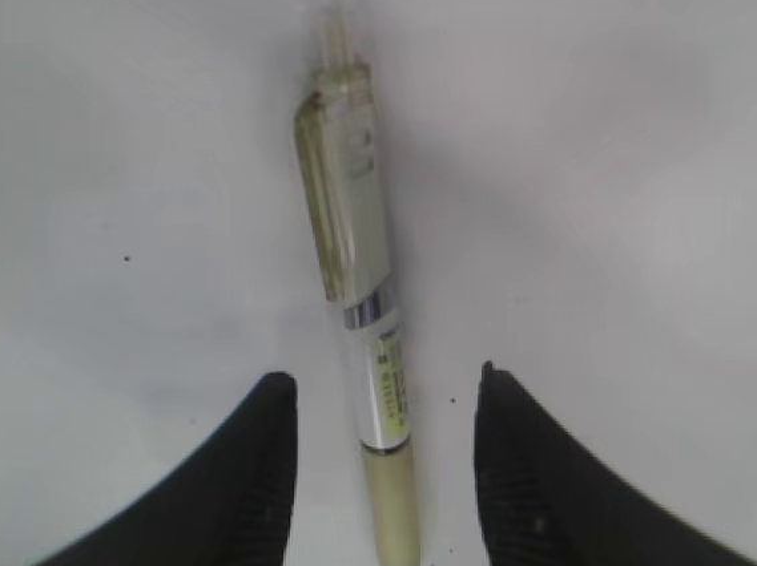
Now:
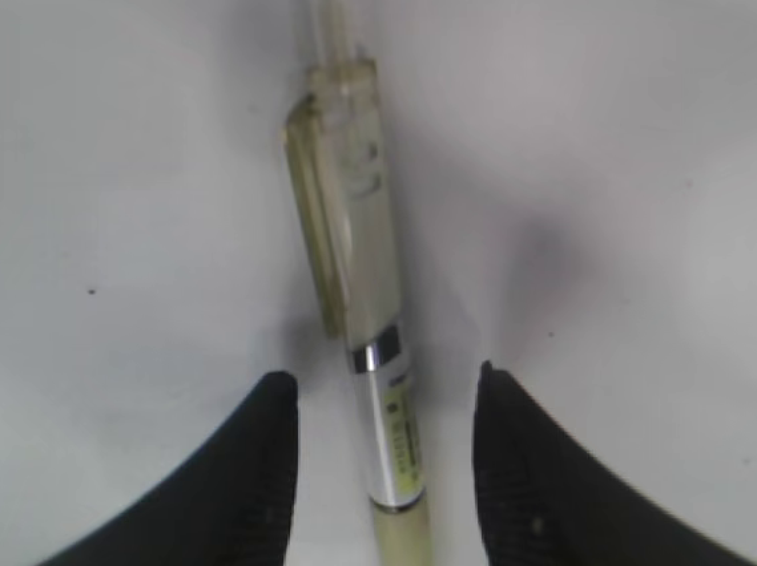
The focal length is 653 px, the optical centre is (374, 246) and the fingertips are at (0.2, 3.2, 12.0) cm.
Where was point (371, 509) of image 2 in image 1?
[363, 454]
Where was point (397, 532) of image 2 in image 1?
[385, 472]
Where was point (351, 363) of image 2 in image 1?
[347, 319]
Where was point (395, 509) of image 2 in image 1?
[383, 451]
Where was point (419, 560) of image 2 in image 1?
[405, 498]
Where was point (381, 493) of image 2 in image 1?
[371, 437]
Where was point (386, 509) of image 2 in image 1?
[375, 451]
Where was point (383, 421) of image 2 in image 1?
[374, 370]
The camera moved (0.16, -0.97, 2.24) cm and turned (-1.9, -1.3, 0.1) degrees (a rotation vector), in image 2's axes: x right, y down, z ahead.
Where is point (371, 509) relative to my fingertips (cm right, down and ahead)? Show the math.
Match in image 1: (363, 454)
Lens distortion: small
With the camera's turn undone = (363, 454) rotated by (1.9, 1.3, -0.1) degrees = (378, 430)
Parallax in y = 430 - 509 = -79 px
Pixels from centre = 430 - 246 = 184 px
Depth = (focal length · move down - pixels from centre · move ahead) / parallax = (653 · (-0.97) - 184 · 2.24) / (-79) = (-633.41 - 412.16) / (-79) = -1045.57 / (-79) = 13.2 cm
Right of the camera = (x - centre x) · depth / focal length = (371 - 374) · 13.2 / 653 = -0.1 cm
Down from the camera = (y - centre y) · depth / focal length = (509 - 246) · 13.2 / 653 = 5.3 cm
From the fingertips = (right, down, depth) - fingertips = (-0.1, 5.3, 13.2) - (0.2, 3.2, 12.0) = (-0.3, 2.1, 1.2) cm
If I closed now, would that point be between the fingertips? no
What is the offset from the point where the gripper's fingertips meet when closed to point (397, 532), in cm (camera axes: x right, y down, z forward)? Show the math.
Match in image 1: (385, 472)
Lens distortion: small
With the camera's turn undone = (385, 472) rotated by (1.9, 1.3, -0.1) degrees = (400, 448)
Parallax in y = 448 - 532 = -84 px
Pixels from centre = 448 - 246 = 202 px
Depth = (focal length · move down - pixels from centre · move ahead) / parallax = (653 · (-0.97) - 202 · 2.24) / (-84) = (-633.41 - 452.48) / (-84) = -1085.89 / (-84) = 12.9 cm
Right of the camera = (x - centre x) · depth / focal length = (397 - 374) · 12.9 / 653 = 0.5 cm
Down from the camera = (y - centre y) · depth / focal length = (532 - 246) · 12.9 / 653 = 5.6 cm
From the fingertips = (right, down, depth) - fingertips = (0.5, 5.6, 12.9) - (0.2, 3.2, 12.0) = (0.3, 2.4, 0.9) cm
If I closed now, would that point be between the fingertips? no
